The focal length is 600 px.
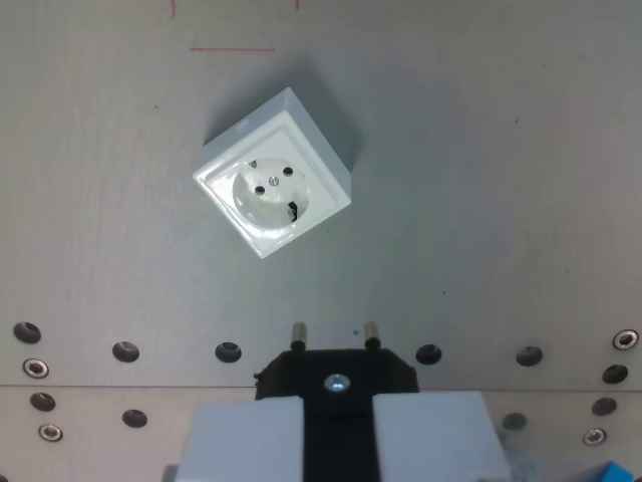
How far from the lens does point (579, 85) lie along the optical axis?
343 millimetres

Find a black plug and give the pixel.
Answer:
[336,377]

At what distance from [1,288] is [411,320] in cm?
27.2

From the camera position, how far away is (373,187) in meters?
0.369

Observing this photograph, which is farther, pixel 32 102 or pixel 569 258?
pixel 569 258

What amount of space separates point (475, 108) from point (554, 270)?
4.92 inches

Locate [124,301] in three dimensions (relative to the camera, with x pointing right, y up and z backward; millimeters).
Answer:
(-132, -37, -404)

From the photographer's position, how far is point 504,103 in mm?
347

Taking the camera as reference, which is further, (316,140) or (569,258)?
(569,258)

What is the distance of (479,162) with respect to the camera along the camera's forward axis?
0.363 meters

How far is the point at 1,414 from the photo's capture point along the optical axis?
449 millimetres

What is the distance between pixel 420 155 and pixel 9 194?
24.7 cm

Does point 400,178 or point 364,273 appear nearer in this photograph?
point 400,178

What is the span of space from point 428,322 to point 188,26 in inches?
9.46

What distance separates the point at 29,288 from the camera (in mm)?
399

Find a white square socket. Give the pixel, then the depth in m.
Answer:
(273,187), 0.332 m

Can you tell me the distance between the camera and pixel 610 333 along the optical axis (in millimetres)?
424

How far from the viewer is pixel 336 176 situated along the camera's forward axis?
1.051ft

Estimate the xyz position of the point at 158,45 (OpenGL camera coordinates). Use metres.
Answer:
(-0.089, 0.108, -0.329)
